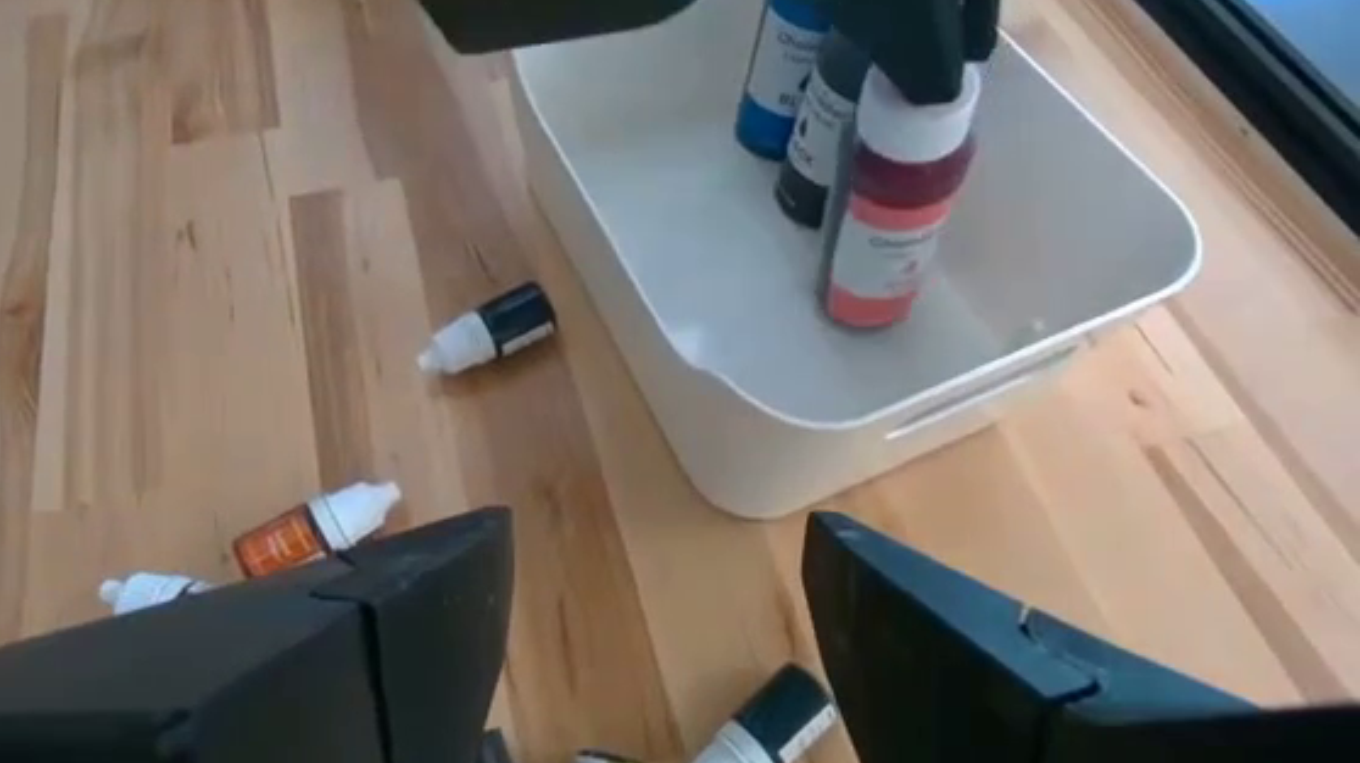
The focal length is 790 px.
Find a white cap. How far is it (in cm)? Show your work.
Position in the image: (907, 132)
Endpoints: (859, 113), (973, 113)
Span in the image = 973 − 859 = 114 px
Physical span ≈ 2.7 cm
Depth = focal length × physical span / span in the image = 790 × 2.7 / 114 = 18.7 cm
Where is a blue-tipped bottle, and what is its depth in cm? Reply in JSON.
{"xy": [793, 25], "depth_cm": 26.9}
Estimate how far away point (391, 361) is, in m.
0.277
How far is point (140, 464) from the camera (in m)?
0.256
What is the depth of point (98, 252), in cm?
29.6
